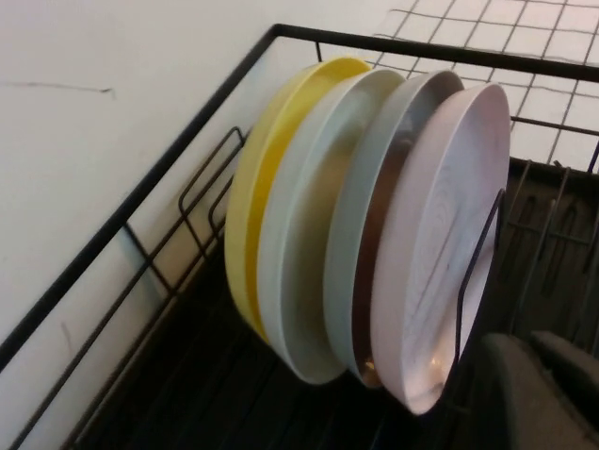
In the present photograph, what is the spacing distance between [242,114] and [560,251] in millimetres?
267

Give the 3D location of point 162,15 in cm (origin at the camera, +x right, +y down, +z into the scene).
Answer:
(-8.7, -13.2, 36.6)

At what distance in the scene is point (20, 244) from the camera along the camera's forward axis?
0.310 meters

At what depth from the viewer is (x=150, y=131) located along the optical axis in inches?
15.09

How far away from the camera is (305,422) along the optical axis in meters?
0.375

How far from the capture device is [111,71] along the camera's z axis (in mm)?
342

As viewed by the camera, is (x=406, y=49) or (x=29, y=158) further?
(x=406, y=49)

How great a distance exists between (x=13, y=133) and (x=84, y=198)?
0.205ft

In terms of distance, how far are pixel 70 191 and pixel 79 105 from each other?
1.96 inches

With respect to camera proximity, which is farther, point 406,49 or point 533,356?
point 406,49

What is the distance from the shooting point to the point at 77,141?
0.331 meters

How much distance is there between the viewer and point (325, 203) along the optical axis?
1.010ft

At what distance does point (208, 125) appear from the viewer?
0.437 meters

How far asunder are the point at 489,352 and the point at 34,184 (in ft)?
0.900

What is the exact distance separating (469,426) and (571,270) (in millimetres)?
141

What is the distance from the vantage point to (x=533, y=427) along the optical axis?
7.9cm

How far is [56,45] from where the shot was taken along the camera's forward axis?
1.002 feet

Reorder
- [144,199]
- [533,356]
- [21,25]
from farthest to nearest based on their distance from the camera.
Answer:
[144,199]
[21,25]
[533,356]

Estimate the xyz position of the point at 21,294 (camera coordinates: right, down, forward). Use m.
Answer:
(-0.155, 0.039, 0.321)

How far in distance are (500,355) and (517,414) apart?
0.065ft

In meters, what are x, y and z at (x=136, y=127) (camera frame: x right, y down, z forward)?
(-0.105, -0.062, 0.371)

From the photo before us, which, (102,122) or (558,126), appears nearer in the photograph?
(102,122)

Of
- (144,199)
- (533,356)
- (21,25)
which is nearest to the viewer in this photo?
(533,356)
